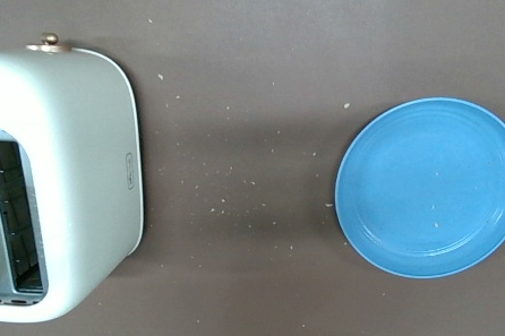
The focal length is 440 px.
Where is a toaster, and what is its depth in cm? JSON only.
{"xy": [39, 115], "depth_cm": 31.3}
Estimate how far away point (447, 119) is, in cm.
44.6
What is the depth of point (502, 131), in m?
0.44
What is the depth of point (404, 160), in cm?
46.5
